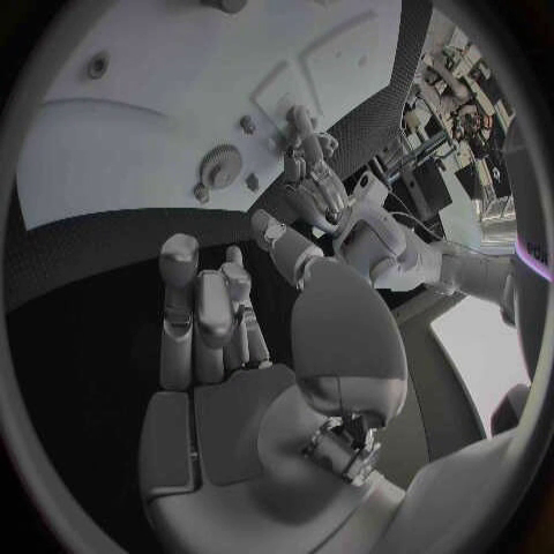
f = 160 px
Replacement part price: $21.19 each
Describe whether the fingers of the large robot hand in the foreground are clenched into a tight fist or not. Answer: They are not clenched into a tight fist.
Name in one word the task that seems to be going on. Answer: Assembly
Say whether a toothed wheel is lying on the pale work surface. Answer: Yes, a toothed wheel is lying on it.
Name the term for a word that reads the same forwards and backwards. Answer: A palindrome
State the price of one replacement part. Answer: $21.19
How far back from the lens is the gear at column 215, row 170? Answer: Around 17.2 centimetres.
